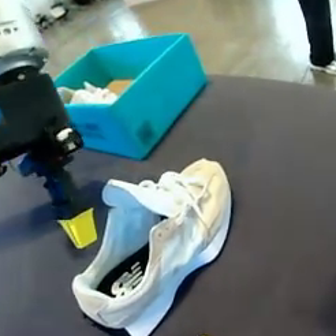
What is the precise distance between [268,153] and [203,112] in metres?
0.197

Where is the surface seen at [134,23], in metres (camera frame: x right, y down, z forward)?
(-0.392, -2.414, 4.348)

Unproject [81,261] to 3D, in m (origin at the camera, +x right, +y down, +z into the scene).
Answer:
(-0.147, 0.159, 0.455)

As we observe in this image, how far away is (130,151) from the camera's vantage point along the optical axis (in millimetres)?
585

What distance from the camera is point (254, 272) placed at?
1.150 ft

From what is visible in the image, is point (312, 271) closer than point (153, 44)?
Yes

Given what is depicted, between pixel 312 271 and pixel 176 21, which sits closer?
pixel 312 271

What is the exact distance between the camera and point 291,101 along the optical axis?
567mm

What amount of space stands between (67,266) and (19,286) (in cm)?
11.7

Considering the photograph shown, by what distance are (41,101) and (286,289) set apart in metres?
0.348

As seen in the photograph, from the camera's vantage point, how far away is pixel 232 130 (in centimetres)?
55.9

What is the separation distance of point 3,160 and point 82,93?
19.26 inches

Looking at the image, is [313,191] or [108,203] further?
[313,191]

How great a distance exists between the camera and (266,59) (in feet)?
7.665

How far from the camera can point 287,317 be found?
11.60 inches

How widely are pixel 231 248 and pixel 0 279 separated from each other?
46.3cm

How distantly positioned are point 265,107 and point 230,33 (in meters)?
2.807

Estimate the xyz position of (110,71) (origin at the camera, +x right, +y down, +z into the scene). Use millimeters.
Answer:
(-170, -319, 891)

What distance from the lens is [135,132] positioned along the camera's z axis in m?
0.553

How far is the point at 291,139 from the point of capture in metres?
0.493

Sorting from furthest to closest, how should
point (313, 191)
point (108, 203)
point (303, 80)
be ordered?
point (303, 80), point (313, 191), point (108, 203)

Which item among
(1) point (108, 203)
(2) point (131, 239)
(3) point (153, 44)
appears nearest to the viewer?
(1) point (108, 203)

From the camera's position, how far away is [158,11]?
14.900 feet
